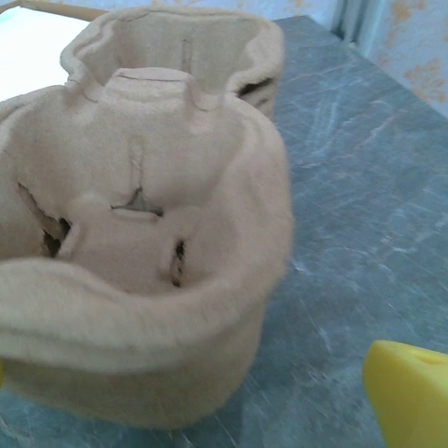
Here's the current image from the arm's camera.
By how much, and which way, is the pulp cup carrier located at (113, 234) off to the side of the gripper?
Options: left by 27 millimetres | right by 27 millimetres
left by 27 millimetres
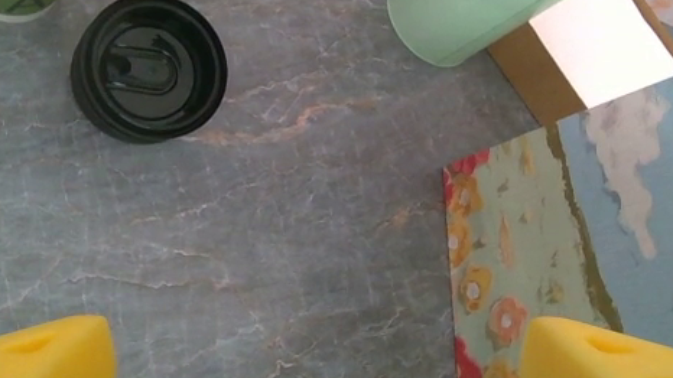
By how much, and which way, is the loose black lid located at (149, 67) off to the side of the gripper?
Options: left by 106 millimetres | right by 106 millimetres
left by 106 millimetres
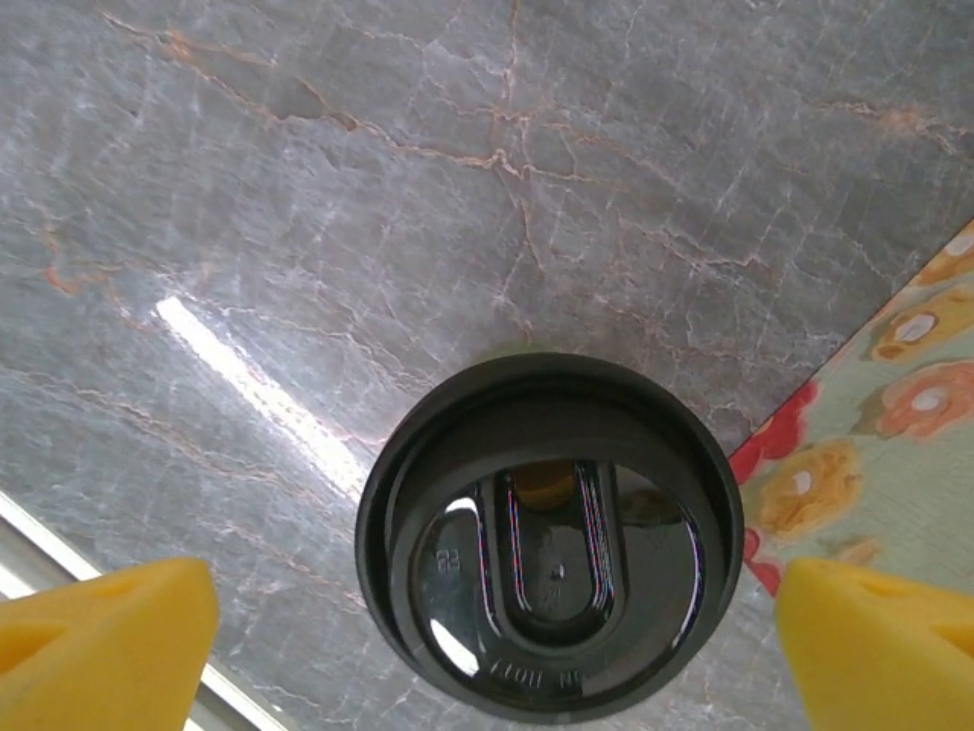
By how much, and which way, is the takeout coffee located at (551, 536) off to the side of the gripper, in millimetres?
Right by 12 millimetres
